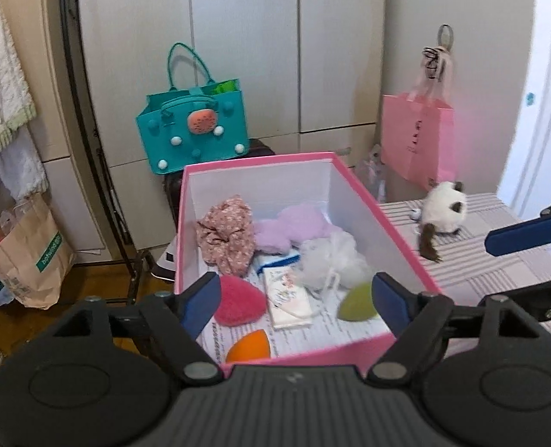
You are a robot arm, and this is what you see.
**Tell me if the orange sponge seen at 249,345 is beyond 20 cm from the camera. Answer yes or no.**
Yes.

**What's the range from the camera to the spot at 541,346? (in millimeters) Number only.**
52

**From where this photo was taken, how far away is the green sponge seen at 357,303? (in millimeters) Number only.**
328

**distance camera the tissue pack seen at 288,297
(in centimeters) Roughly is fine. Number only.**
34

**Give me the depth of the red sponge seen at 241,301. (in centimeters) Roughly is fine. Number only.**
33

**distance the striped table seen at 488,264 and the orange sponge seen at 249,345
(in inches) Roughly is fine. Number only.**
14

